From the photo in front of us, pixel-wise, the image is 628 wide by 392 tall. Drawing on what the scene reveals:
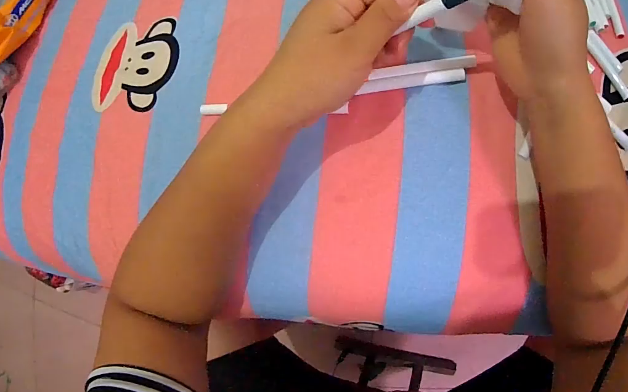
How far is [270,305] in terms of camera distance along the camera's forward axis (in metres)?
0.323

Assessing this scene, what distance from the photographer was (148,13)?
0.356m

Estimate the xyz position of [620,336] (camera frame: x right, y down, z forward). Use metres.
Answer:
(0.202, 0.102, 0.178)

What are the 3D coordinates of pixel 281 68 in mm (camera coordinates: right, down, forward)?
(-18, -73, 208)

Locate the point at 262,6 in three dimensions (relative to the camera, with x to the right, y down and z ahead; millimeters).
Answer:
(-50, -184, 334)

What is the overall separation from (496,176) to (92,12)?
47.5 centimetres

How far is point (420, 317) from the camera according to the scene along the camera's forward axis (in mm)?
293

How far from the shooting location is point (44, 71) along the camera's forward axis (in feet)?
1.202

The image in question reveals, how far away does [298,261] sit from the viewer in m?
0.300

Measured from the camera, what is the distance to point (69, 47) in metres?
0.364

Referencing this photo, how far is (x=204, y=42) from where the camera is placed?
33.8cm

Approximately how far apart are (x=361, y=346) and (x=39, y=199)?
0.722 metres

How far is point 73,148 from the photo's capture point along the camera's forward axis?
1.109ft

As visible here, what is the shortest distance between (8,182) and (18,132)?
6.5 cm

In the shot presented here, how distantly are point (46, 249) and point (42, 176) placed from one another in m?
0.086

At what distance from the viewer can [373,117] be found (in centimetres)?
29.0

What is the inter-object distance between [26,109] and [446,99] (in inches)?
18.49
